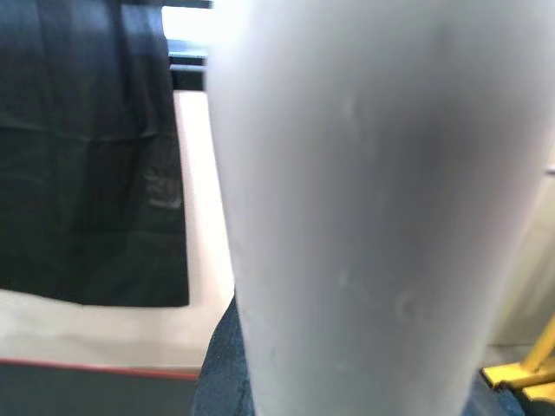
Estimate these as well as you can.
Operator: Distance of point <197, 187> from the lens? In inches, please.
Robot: 26.5 in
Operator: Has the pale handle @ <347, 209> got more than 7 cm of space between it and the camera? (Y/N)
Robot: N
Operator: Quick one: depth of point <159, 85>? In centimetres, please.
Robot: 56.8 cm
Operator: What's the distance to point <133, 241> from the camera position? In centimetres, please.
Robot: 68.4 cm
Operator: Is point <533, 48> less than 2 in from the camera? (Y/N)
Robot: N
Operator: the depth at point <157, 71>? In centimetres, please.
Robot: 56.1 cm
